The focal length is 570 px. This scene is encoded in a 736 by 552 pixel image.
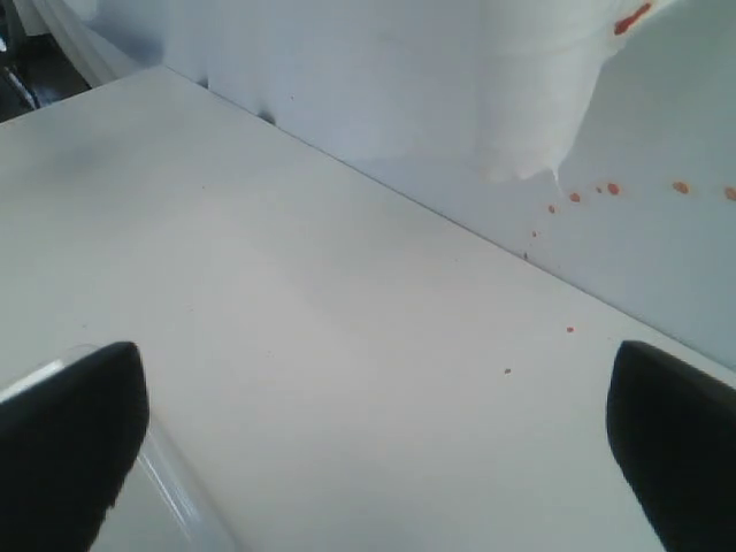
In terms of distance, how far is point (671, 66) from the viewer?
0.825 feet

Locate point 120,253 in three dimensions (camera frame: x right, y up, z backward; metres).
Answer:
(-0.230, 0.000, -0.530)

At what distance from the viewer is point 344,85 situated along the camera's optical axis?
0.504 meters

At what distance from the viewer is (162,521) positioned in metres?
0.310

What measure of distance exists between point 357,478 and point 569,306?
181 millimetres

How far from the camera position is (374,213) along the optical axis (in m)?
0.511

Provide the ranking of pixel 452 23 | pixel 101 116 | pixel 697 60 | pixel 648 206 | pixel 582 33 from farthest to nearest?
pixel 101 116
pixel 452 23
pixel 648 206
pixel 697 60
pixel 582 33

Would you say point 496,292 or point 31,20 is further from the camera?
point 31,20

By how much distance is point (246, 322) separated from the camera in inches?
16.75

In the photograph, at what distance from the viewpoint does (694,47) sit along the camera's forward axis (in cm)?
23.9

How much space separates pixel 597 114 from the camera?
297 millimetres

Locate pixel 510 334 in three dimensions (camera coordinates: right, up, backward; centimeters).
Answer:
(9.3, -5.3, -37.2)

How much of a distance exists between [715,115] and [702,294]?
10.5 cm

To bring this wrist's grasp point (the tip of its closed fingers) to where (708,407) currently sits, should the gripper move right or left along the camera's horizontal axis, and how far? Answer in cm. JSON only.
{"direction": "right", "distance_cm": 5.2}

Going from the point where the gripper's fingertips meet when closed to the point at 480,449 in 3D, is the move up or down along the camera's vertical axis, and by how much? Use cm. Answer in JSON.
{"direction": "down", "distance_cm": 7.3}

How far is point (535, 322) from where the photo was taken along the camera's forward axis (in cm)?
37.6

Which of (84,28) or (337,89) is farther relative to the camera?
(84,28)

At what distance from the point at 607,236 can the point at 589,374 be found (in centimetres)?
8.3

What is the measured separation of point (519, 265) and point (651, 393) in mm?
325

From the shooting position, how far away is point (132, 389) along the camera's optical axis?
11.5cm

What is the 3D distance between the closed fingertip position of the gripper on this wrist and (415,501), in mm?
200

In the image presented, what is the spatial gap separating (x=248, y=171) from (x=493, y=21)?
1.606 feet

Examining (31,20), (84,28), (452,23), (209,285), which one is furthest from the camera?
(31,20)

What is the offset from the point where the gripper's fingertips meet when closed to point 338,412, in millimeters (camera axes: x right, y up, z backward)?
(-19, -63, -227)

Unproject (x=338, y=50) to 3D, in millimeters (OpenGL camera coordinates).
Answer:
(-25, 172, -481)

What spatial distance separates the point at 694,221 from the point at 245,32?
499 mm

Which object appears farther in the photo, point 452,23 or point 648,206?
point 452,23
